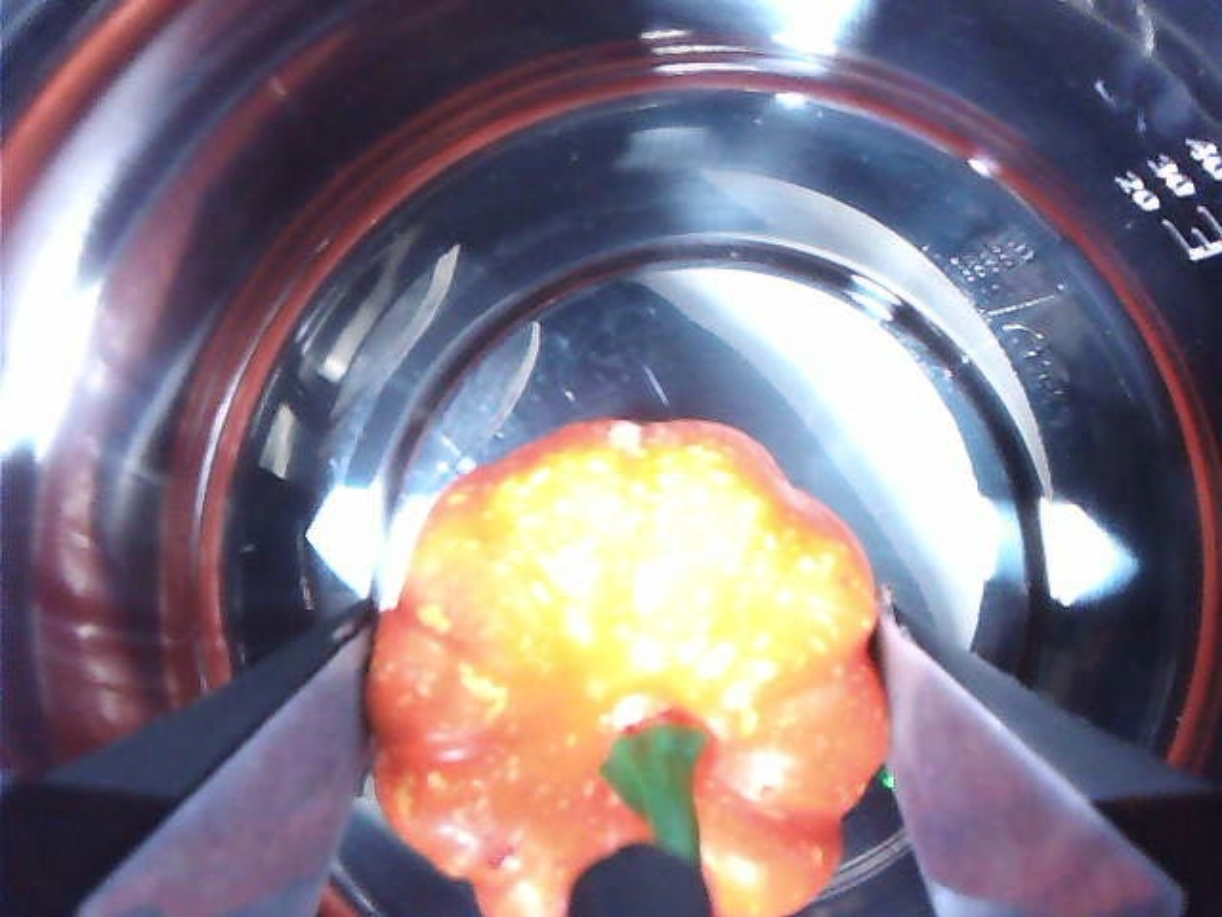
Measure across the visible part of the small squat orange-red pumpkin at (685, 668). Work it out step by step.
Real span ≈ 6.7 cm
Endpoints: (373, 668), (877, 668)
Span in the image = 877 - 373 = 504 px
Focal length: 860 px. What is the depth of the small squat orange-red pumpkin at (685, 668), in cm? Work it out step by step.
Distance = focal length × real span / span in the image = 860 × 6.7 / 504 = 11.4 cm
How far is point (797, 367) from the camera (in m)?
0.188
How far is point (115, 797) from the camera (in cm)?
7.2
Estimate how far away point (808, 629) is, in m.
0.110
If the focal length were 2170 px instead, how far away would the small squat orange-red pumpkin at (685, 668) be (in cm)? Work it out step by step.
Distance = focal length × real span / span in the image = 2170 × 6.7 / 504 = 28.8 cm
